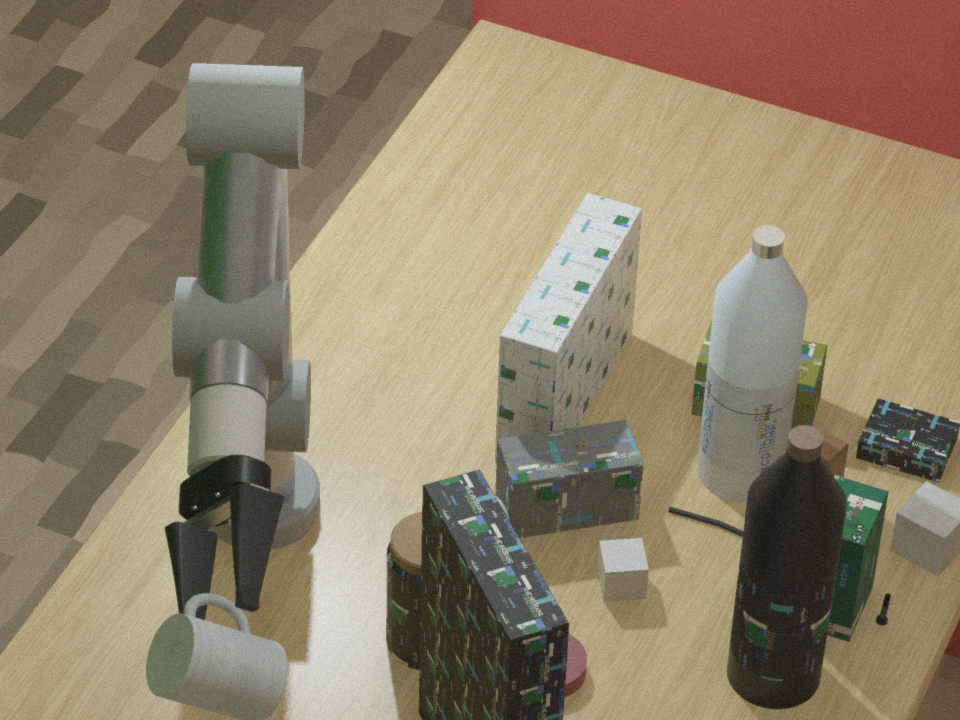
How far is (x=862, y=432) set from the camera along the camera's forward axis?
121.99 inches

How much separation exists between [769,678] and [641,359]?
48.1 centimetres

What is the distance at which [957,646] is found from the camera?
12.970 feet

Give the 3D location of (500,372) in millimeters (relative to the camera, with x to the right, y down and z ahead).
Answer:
(20, 12, 3004)

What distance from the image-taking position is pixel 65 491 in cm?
414.3

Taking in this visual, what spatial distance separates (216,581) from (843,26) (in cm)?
97.9

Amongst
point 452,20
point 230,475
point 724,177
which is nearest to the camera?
point 230,475

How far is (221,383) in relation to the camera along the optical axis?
2647 mm

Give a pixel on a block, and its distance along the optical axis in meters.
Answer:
(622, 569), 2.932 meters

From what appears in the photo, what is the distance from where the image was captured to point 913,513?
2976 mm

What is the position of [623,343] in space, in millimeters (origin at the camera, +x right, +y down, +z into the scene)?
(149, -17, 3206)

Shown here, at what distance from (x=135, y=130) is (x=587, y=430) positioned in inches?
72.80

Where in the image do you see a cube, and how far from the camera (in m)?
[928, 529], 2.962 m

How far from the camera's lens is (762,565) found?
2746 mm

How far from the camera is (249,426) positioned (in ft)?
8.643

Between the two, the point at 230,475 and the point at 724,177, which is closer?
the point at 230,475

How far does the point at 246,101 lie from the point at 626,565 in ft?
2.020

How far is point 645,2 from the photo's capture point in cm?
350.3

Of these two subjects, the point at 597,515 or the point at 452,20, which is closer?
the point at 597,515
